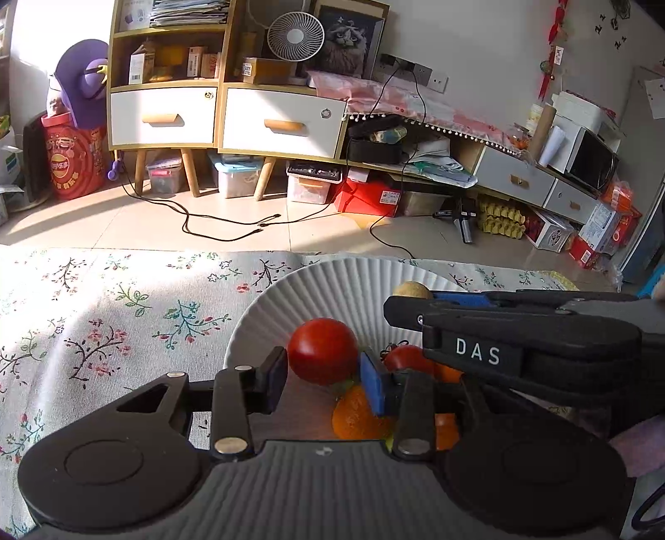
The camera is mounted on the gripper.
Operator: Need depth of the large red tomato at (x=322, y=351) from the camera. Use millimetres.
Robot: 141 mm
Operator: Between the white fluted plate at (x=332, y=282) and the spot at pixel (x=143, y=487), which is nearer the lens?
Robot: the spot at pixel (x=143, y=487)
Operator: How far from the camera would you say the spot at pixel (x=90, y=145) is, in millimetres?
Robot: 761 mm
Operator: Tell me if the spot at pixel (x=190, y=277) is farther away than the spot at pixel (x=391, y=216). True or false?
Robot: false
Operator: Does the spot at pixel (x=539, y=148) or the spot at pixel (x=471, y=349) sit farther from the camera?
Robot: the spot at pixel (x=539, y=148)
